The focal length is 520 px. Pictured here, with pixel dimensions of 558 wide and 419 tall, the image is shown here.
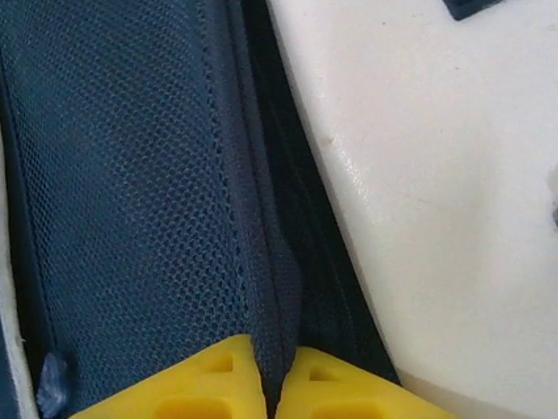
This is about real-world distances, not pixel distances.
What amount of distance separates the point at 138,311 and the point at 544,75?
0.09 metres

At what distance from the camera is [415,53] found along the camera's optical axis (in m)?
0.08

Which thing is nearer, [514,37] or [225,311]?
[514,37]

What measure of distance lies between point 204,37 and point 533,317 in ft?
0.25

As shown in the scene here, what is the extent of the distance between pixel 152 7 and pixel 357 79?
5.7cm

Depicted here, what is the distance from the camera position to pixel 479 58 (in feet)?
0.25

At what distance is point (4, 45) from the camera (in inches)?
5.99

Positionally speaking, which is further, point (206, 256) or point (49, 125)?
point (49, 125)

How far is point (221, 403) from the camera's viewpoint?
72mm

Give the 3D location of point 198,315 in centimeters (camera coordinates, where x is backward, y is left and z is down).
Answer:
(-10.7, 1.6, 2.2)

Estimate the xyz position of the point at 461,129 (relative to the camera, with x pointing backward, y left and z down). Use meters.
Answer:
(-0.079, -0.028, -0.012)

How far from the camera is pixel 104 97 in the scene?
0.12m

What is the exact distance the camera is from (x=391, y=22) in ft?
0.28

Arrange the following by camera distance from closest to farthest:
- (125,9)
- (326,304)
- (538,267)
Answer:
1. (538,267)
2. (326,304)
3. (125,9)

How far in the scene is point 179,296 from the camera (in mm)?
110

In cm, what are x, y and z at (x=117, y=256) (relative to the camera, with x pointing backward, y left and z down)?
(-12.3, 3.8, 1.1)

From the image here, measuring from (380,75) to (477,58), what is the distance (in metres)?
0.01

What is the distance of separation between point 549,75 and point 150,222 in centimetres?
8.3

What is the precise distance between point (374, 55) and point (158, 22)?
2.16 inches

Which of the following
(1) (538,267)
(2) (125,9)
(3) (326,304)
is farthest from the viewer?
(2) (125,9)

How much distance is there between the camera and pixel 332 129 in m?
0.09

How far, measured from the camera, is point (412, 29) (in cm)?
8.2
